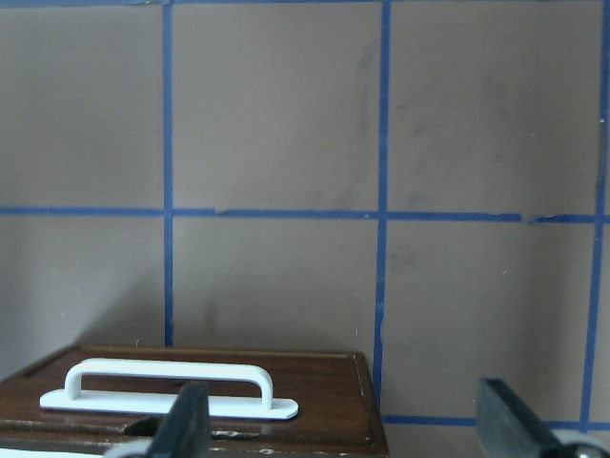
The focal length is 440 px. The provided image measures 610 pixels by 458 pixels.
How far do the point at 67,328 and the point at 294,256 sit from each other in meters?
0.28

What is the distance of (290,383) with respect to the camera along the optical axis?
0.43 meters

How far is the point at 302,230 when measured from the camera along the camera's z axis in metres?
0.50

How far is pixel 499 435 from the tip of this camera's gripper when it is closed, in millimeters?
55

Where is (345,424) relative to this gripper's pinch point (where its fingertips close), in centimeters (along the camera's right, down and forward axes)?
(1.7, 9.7, 19.0)

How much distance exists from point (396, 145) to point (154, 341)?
359 millimetres

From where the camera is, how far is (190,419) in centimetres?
12.2

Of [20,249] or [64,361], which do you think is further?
[20,249]

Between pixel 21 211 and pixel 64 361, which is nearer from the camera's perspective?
pixel 64 361

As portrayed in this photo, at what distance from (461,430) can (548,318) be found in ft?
0.54

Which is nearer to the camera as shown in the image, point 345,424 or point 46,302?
point 345,424

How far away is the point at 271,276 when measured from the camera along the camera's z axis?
1.660 feet

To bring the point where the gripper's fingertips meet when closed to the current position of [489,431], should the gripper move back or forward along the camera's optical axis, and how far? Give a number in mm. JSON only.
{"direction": "back", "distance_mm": 24}

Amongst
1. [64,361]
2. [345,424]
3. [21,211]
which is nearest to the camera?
[345,424]

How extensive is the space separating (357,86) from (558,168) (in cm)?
23.9

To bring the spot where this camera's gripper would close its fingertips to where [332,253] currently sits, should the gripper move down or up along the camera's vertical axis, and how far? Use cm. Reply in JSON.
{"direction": "up", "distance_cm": 2.9}

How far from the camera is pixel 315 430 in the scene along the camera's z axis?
13.34 inches

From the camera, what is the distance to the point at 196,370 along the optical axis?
14.67 inches

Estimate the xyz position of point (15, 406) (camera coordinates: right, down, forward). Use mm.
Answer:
(-237, 145, 352)

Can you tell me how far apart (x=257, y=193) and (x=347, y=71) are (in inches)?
6.62

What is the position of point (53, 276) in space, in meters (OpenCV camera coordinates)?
(-0.301, 0.059, 0.516)

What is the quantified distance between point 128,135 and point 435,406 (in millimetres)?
469

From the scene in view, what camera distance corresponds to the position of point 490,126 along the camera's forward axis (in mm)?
485

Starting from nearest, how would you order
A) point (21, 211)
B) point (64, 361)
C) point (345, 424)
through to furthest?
point (345, 424) < point (64, 361) < point (21, 211)

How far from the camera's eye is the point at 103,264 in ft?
1.68

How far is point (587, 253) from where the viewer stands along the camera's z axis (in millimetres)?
490

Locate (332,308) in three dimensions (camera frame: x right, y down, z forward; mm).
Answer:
(25, 95, 506)
